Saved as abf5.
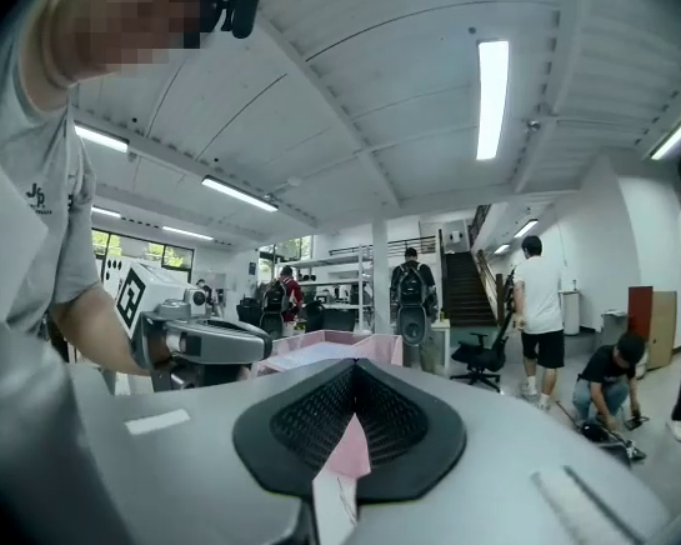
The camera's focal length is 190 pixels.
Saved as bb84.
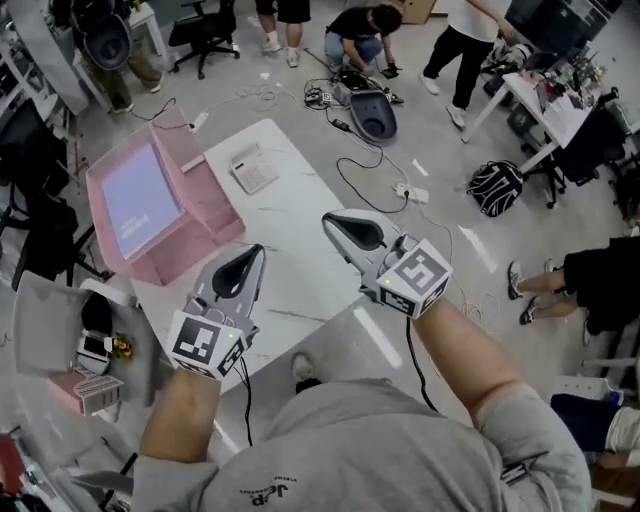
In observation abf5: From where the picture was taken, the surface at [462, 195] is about 9 feet away.
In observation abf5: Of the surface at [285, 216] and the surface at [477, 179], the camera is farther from the surface at [285, 216].
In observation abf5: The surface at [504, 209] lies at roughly 9 feet from the camera.
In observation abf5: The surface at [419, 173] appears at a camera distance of 8 feet.
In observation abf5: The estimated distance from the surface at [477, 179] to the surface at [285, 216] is 12 feet.
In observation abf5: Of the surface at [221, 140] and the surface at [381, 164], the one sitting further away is the surface at [381, 164].
